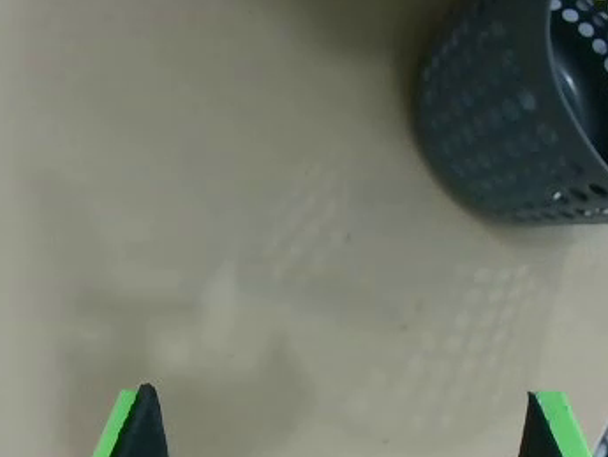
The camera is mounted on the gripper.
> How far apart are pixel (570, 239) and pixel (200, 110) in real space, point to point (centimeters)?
33.6 centimeters
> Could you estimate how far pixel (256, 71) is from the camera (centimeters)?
47.6 centimeters
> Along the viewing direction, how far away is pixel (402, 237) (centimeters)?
48.9 centimeters
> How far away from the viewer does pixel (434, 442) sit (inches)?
18.6 inches
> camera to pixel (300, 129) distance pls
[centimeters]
47.9 centimeters
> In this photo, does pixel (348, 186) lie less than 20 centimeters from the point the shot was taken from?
No
